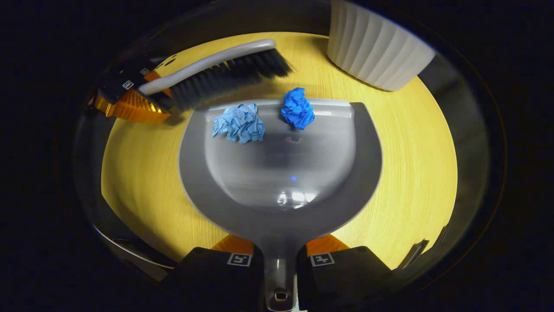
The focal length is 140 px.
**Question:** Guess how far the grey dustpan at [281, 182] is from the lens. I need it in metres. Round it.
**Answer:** Somewhere near 0.15 metres.

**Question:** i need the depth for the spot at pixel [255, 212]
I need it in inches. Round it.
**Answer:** Maybe 5 inches.

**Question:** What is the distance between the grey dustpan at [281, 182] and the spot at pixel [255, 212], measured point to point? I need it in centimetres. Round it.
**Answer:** They're about 5 centimetres apart.

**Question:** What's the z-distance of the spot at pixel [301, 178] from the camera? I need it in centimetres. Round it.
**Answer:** Depth: 15 centimetres.

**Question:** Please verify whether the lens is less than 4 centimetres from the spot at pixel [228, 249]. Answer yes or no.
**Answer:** no

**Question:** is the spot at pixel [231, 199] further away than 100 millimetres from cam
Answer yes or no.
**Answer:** yes

